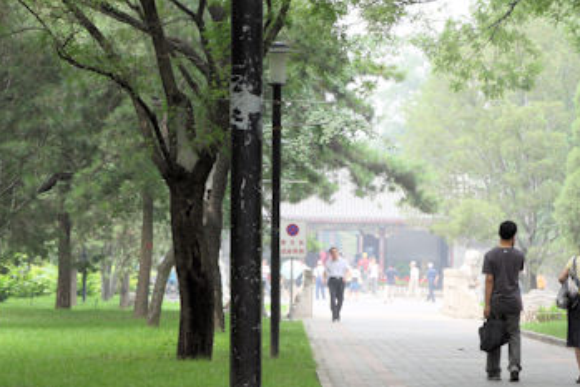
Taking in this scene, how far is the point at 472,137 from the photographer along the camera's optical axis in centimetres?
6421

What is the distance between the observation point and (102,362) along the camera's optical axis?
61.3 ft

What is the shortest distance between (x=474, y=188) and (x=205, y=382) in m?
51.3

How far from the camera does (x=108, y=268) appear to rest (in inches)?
2177

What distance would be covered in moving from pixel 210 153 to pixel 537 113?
149ft

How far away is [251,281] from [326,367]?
13276mm

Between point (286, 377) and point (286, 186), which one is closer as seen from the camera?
point (286, 377)

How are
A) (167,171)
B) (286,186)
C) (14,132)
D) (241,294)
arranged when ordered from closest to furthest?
1. (241,294)
2. (167,171)
3. (14,132)
4. (286,186)

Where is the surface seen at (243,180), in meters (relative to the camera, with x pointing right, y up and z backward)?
(-0.19, 0.05, -6.00)

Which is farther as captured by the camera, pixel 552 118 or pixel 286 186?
pixel 552 118

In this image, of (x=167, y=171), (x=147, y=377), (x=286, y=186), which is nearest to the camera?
(x=147, y=377)

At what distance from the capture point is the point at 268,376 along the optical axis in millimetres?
16498

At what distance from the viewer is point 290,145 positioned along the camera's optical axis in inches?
1396

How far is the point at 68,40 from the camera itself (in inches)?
691

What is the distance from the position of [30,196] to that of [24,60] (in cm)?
304

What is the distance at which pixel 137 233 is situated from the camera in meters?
48.1

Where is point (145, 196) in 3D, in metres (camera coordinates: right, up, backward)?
(-3.34, -0.08, -33.80)

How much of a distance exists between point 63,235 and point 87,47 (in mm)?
19044

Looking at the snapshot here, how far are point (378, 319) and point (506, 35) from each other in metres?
11.1

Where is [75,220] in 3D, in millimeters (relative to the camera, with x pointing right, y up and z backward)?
(-5414, -676, -36997)

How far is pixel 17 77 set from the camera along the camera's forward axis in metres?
30.2

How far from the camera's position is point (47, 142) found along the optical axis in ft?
99.8

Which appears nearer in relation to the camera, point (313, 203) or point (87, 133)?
point (87, 133)
